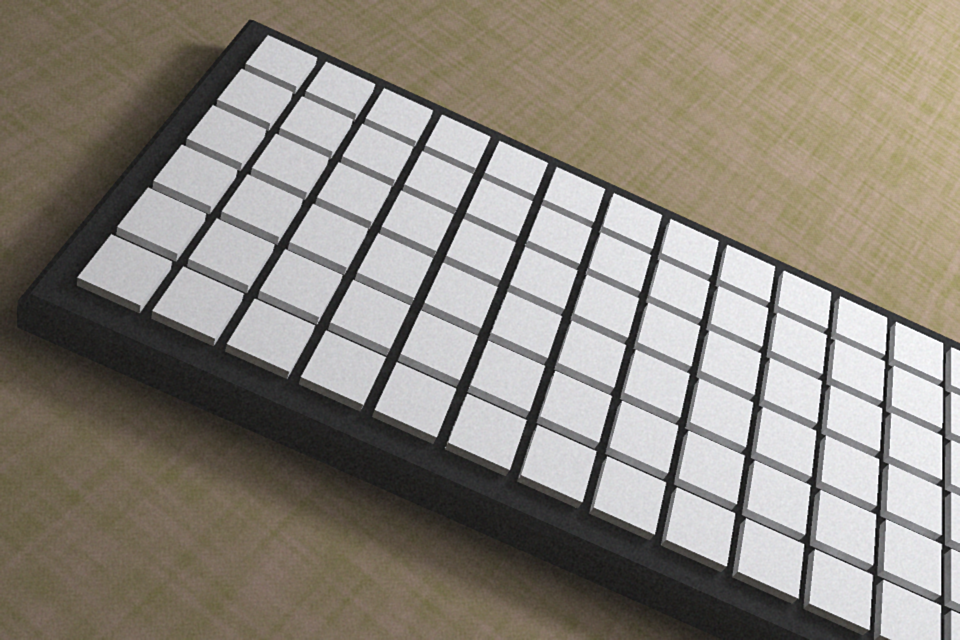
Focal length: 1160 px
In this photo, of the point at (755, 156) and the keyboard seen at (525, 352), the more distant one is the point at (755, 156).
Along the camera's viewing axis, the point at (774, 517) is 29.2 cm out.
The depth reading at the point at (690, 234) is 35.1 cm.
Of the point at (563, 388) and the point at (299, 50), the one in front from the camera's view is the point at (563, 388).
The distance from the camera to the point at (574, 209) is 34.2 cm.
